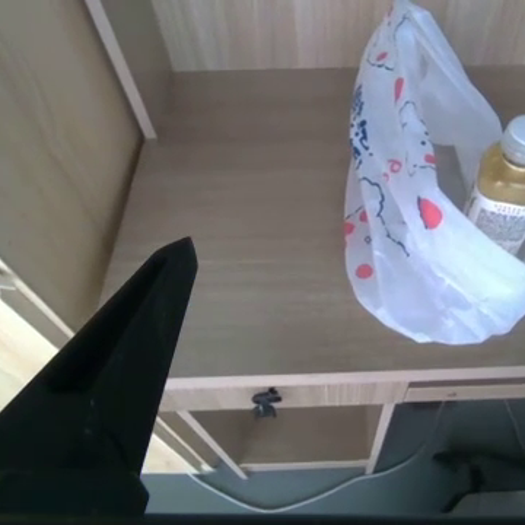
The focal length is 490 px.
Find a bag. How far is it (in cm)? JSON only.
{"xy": [446, 289], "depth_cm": 42.2}
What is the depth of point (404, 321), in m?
0.429
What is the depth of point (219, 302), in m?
0.490
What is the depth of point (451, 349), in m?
0.463
